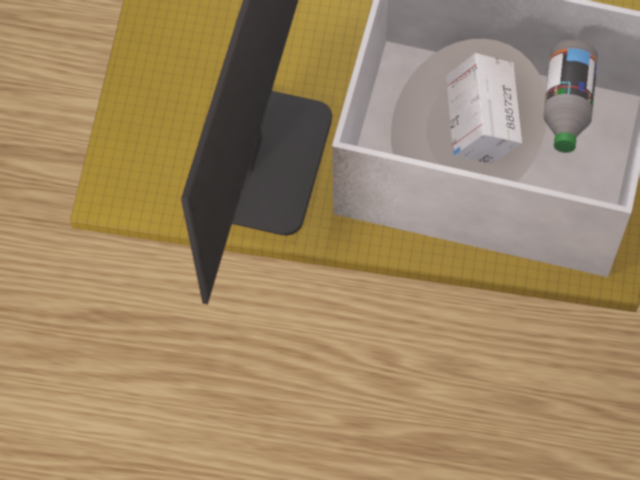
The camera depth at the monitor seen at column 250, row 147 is 242 cm.
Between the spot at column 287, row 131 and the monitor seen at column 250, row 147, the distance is 17 cm.
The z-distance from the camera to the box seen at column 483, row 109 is 238 cm.
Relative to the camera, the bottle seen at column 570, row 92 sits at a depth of 238 cm.
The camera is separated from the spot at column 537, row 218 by 237 cm.
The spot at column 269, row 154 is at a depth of 256 cm.
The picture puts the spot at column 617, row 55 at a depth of 251 cm.
